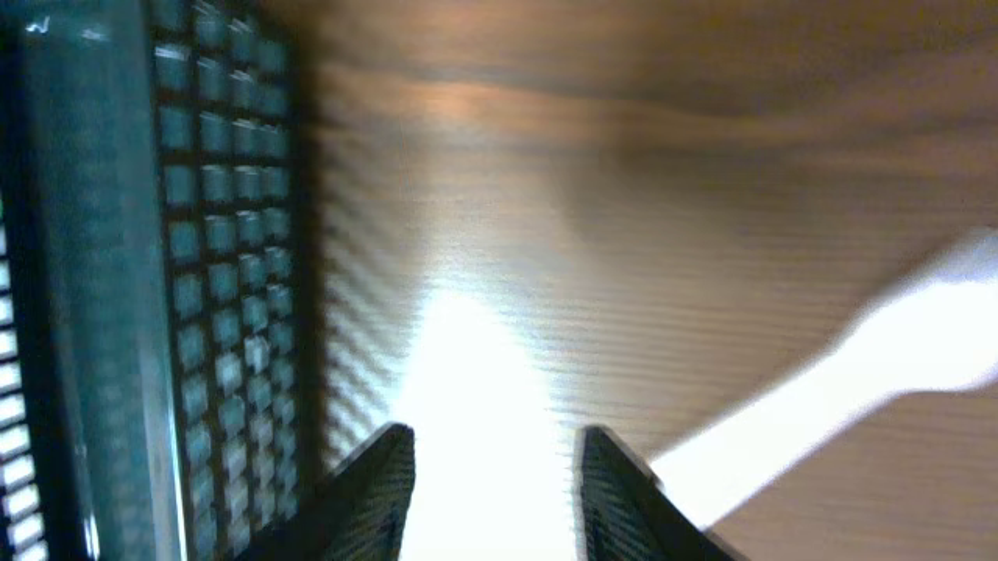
Q1. Please estimate the fingertips' distance from the white plastic spoon. Tell me briefly.
A1. From the end effector fingertips to the white plastic spoon it is 6.0 inches.

